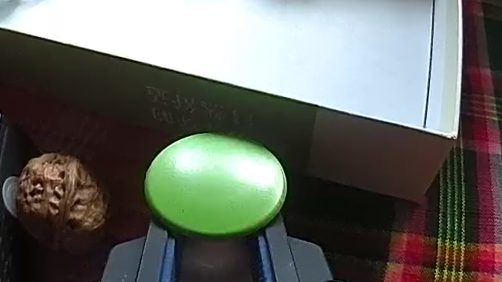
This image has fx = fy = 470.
How wide does the hand have to open to take the green knob at (206, 185)? The green knob at (206, 185): about 3.3 centimeters.
Along the viewing direction, how far away is the box at (326, 57)? About 17.5 centimeters.
From where this photo was taken, how far away is the green knob at (206, 185)? Maybe 10.7 centimeters.
